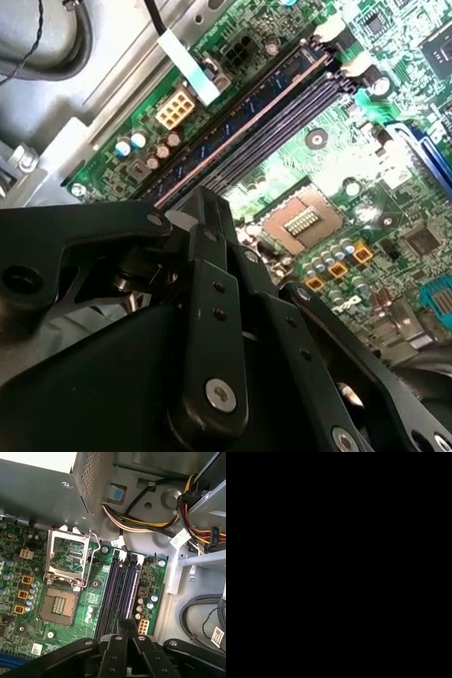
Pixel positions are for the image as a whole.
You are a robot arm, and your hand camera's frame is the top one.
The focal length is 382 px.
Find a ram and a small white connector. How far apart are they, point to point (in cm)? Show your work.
Ram: at (245, 118), depth ≈ 16.8 cm
Small white connector: at (173, 110), depth ≈ 18.7 cm
Difference in the image plane ≈ 3.4 cm
Depth difference = 18.7 - 16.8 = 1.9 cm
Straight-line distance = √(difference in the image plane² + depth difference²) = √(3.4² + 1.9²) = 3.9 cm
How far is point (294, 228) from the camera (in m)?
0.238
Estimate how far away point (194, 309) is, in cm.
8.3
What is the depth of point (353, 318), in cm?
28.6
